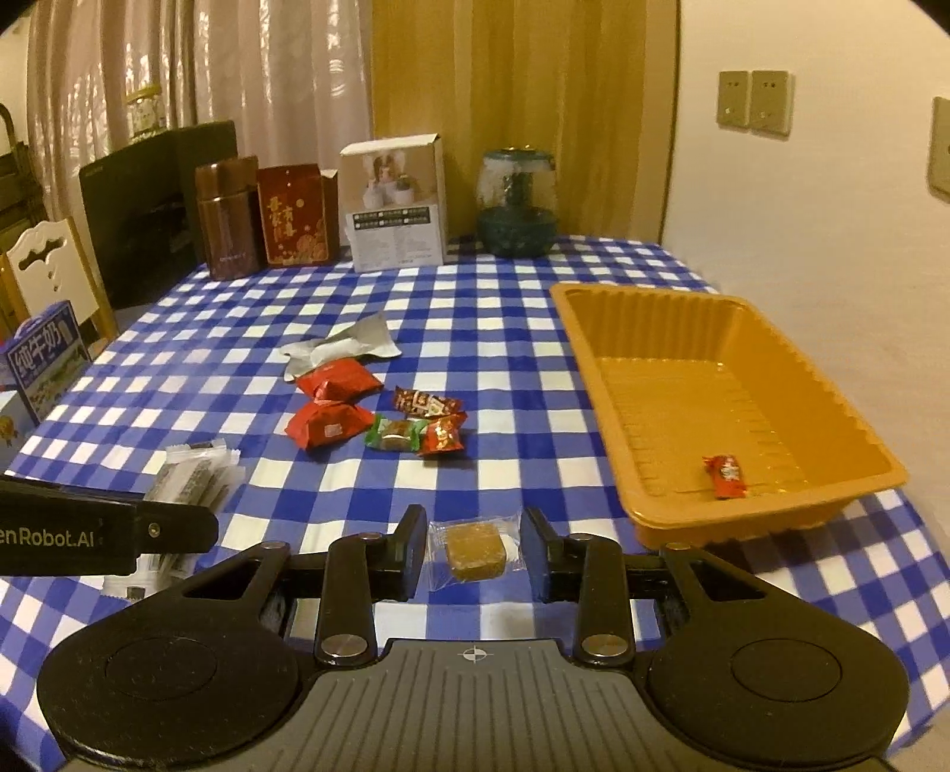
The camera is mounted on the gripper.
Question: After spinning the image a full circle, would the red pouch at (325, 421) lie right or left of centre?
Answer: left

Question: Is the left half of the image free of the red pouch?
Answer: no

